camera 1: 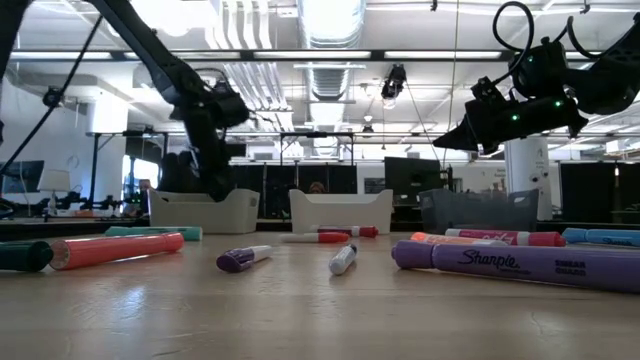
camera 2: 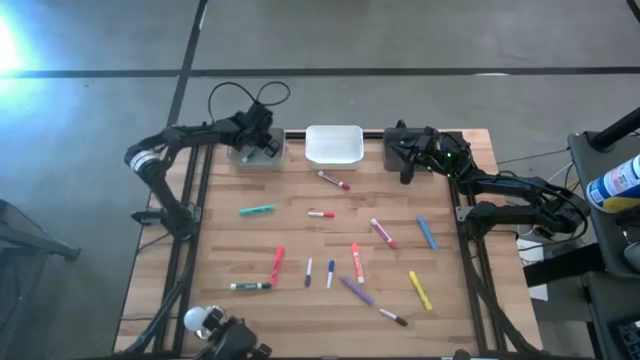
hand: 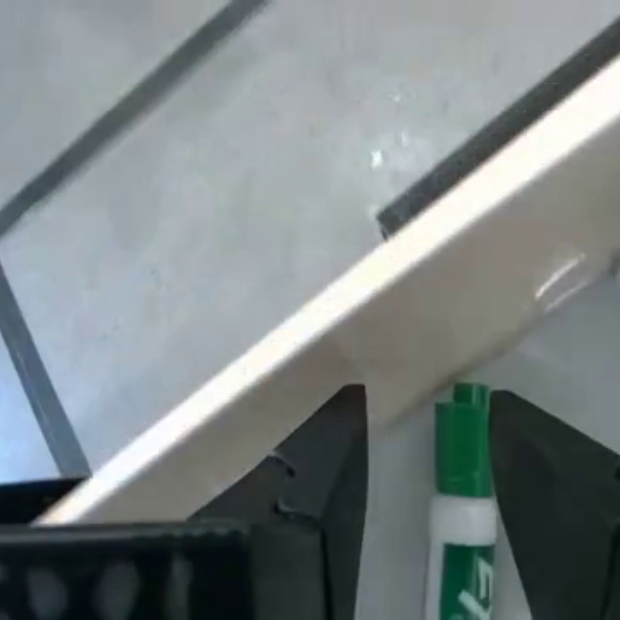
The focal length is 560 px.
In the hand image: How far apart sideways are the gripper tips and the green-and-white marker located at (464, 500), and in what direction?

right by 1.0 centimetres

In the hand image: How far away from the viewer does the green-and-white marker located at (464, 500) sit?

about 13.8 centimetres

